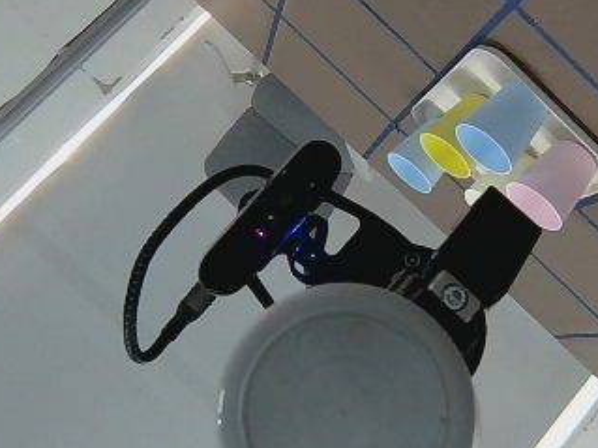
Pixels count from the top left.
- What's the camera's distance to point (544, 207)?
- 0.939 metres
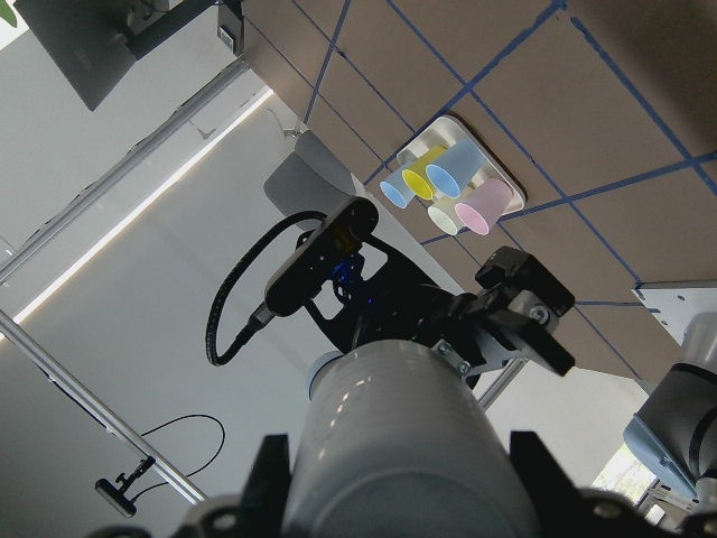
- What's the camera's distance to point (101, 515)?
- 2.350 metres
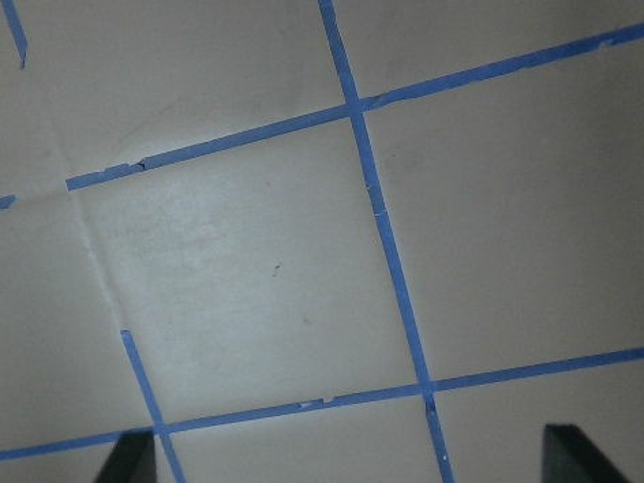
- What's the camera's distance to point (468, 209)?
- 0.483 metres
